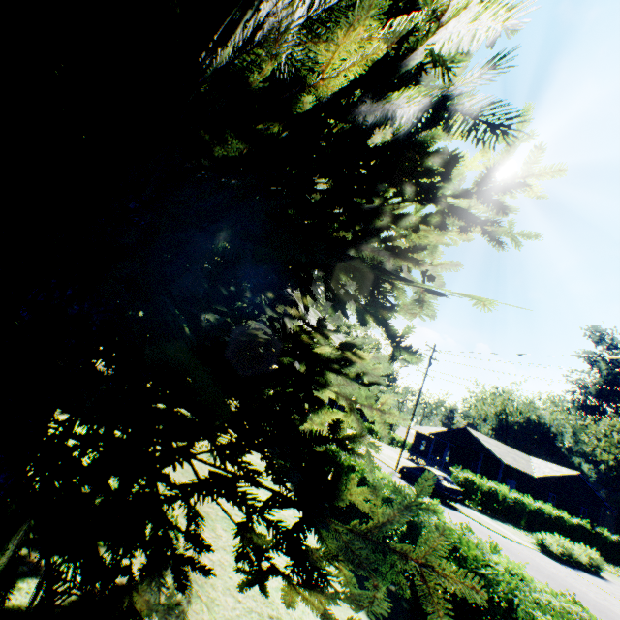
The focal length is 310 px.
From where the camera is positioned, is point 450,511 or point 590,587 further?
point 450,511

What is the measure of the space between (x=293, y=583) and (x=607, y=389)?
64507 millimetres

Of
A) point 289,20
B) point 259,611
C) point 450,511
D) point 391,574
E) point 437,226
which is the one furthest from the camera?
point 450,511

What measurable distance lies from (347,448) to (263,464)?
1034 centimetres

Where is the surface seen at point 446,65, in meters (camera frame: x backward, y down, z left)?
(-2.39, -1.88, -1.05)

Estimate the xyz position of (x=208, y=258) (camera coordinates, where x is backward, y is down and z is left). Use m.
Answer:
(-4.51, -0.75, 1.47)

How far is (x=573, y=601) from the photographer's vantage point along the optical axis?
4.78 m

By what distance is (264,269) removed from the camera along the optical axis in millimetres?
4602

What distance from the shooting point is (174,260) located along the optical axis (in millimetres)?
2098

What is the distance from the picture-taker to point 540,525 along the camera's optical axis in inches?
1054

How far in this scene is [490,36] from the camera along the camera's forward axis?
1290 mm

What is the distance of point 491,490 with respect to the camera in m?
25.9

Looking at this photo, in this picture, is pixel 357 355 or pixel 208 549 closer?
pixel 208 549

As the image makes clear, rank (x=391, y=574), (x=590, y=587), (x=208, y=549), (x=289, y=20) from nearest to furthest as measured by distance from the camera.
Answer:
1. (x=289, y=20)
2. (x=391, y=574)
3. (x=208, y=549)
4. (x=590, y=587)

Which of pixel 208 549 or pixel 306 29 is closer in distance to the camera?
pixel 306 29

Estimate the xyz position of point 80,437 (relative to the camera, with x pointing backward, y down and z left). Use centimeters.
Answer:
(-318, 131, 235)

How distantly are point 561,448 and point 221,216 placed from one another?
259 ft

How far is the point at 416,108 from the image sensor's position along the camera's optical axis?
56.8 inches

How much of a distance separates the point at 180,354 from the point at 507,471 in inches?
1697

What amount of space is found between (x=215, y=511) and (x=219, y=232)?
701 centimetres

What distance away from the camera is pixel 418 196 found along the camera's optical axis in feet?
13.1

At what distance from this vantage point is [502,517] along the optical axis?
2634 cm

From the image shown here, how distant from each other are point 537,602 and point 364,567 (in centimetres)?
443
